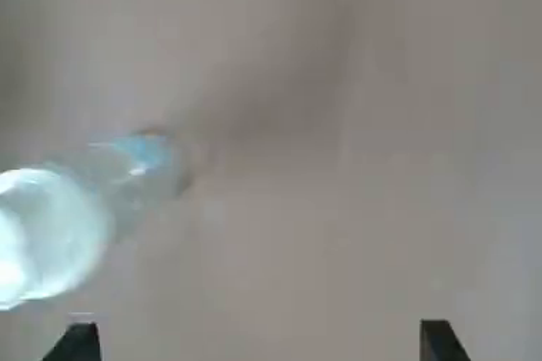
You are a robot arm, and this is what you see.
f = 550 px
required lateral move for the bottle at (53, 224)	Left
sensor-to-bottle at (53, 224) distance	260 millimeters
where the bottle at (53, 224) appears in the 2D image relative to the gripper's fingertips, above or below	Above
